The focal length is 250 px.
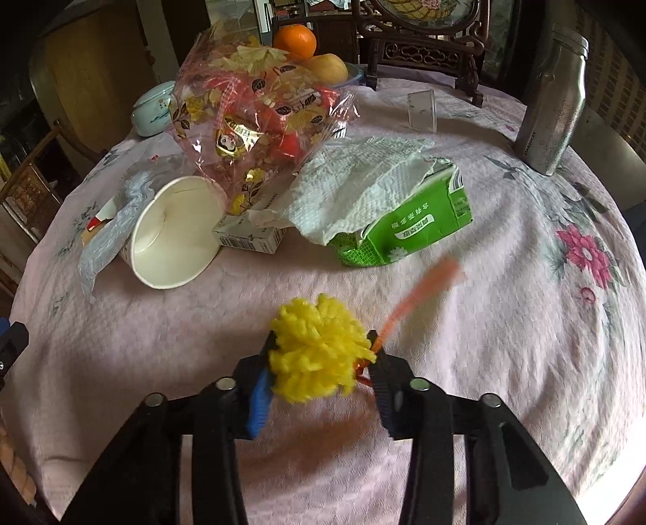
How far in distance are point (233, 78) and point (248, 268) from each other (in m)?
0.113

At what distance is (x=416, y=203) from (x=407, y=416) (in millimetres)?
97

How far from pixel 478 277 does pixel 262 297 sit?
0.439 ft

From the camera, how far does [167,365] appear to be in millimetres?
123

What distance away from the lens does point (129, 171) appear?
0.455ft

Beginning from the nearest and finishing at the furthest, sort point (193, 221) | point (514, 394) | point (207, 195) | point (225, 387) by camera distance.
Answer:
1. point (225, 387)
2. point (514, 394)
3. point (207, 195)
4. point (193, 221)

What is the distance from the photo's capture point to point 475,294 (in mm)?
130

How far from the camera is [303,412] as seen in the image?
0.108 m

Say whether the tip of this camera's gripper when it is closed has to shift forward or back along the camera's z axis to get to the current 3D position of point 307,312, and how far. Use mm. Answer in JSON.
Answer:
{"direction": "back", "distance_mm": 35}

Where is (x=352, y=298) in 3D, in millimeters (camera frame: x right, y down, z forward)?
(16, 13, 138)

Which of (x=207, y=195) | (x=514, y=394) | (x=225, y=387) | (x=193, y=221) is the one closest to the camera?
(x=225, y=387)

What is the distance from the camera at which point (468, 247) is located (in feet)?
0.484

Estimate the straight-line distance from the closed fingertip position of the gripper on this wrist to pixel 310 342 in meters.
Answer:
0.044

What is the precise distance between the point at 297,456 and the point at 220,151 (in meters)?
0.161

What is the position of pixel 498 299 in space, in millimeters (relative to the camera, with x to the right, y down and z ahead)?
(109, 15, 127)

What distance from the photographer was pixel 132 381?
0.116 m

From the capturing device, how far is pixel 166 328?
13.5 centimetres

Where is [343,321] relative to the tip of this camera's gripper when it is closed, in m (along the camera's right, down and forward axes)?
(0.007, -0.018, -0.032)

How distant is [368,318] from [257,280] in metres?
0.070

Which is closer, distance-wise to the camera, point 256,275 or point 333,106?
point 333,106

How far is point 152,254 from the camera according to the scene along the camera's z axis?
0.150 meters

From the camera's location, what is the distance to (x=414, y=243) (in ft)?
0.446

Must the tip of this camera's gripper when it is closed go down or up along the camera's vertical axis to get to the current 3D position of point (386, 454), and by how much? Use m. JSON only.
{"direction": "down", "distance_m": 0.048}

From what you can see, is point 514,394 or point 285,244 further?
point 285,244

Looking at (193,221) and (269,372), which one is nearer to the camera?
(269,372)

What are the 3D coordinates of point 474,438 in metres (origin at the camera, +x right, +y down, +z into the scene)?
(0.048, 0.052, 0.056)

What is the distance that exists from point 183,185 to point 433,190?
14.4 centimetres
